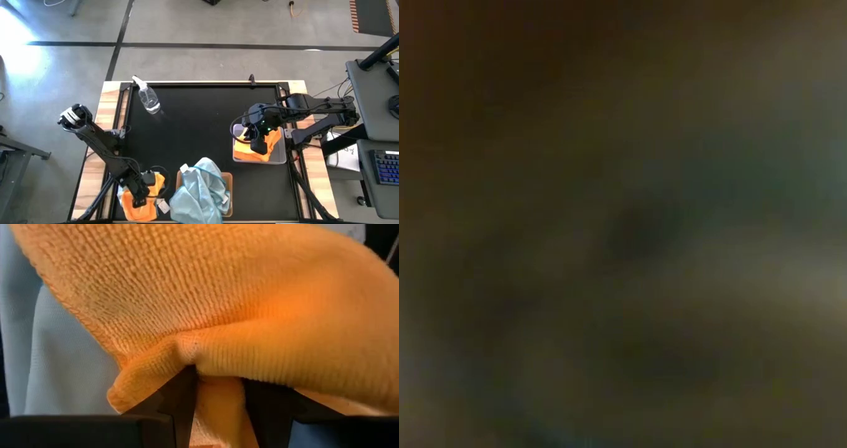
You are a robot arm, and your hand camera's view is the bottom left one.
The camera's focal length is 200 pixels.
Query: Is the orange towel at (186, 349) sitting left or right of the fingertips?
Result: From what I can see, left.
